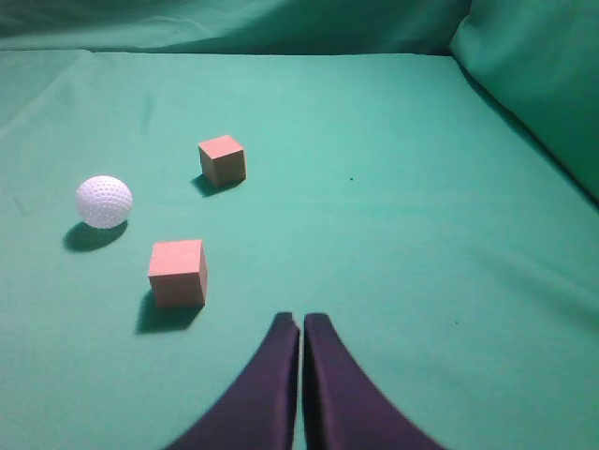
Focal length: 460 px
> What depth would a depth sensor at the camera report for the spot at pixel <300, 240>?
about 34.3 centimeters
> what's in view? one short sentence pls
Two reddish blocks, a white dimpled ball, a green surface and dark gripper fingers.
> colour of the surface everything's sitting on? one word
Green
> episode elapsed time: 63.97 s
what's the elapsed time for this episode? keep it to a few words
63.97 s
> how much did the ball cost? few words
Can't tell from a photo.
> How far back from the lens is the ball near <104, 201>?
about 33.0 centimeters
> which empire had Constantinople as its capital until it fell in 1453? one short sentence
It was the capital of the Byzantine Empire.
